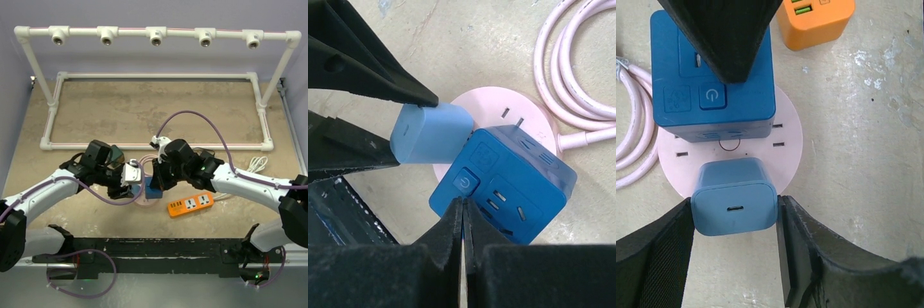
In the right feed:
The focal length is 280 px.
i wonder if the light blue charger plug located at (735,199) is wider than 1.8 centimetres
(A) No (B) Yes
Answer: (B)
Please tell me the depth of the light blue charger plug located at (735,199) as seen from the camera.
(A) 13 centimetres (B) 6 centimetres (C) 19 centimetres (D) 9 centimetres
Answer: (A)
